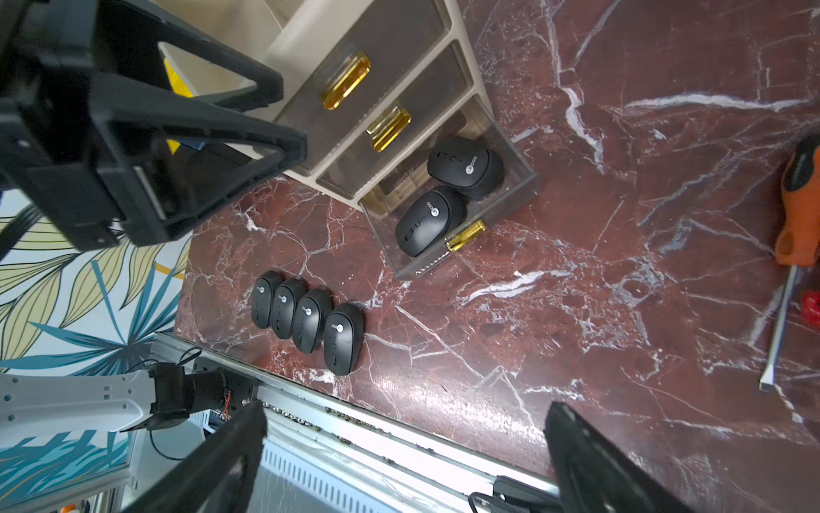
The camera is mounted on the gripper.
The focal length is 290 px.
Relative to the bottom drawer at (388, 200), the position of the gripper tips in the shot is lower.
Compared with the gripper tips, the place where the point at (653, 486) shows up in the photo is lower.
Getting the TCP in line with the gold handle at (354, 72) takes 4.1 centimeters left and 10.5 centimeters up.
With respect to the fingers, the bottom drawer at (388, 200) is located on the left.
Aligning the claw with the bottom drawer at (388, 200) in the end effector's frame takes 2.5 centimeters left and 4.5 centimeters down.
